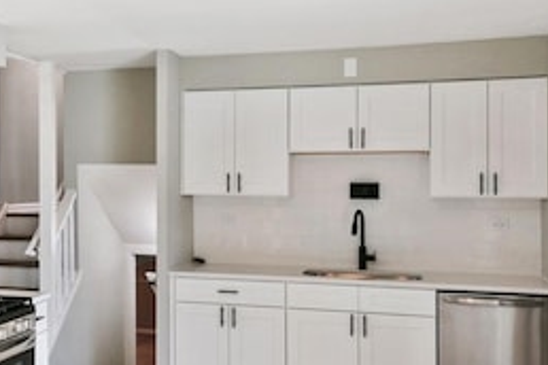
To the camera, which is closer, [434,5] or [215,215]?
[434,5]

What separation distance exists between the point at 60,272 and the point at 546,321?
3.49 metres

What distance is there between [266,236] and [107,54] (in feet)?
5.67

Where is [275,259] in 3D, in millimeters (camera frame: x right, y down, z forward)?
(-7, 570, 5577)

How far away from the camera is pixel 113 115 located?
19.4 ft

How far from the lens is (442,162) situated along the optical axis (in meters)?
5.09

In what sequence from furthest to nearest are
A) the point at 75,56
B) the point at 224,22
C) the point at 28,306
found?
the point at 75,56, the point at 224,22, the point at 28,306

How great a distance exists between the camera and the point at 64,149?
20.0 feet

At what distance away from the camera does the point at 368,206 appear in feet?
17.9

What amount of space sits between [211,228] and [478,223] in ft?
6.09

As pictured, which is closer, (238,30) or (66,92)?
(238,30)

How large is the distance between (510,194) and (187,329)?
2.24m

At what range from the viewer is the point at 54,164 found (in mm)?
5265

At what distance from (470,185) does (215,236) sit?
71.6 inches

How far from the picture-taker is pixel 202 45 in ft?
16.5

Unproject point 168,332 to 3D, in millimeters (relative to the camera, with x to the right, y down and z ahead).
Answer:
(-733, 1039, 5165)

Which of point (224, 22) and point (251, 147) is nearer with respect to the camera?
point (224, 22)

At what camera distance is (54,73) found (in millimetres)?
5515

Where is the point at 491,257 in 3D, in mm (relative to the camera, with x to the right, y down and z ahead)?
(1409, 511, 5273)

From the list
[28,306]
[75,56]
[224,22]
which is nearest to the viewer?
[28,306]

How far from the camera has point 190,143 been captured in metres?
5.41

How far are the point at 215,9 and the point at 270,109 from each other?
139 cm

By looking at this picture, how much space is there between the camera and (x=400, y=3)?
13.2ft
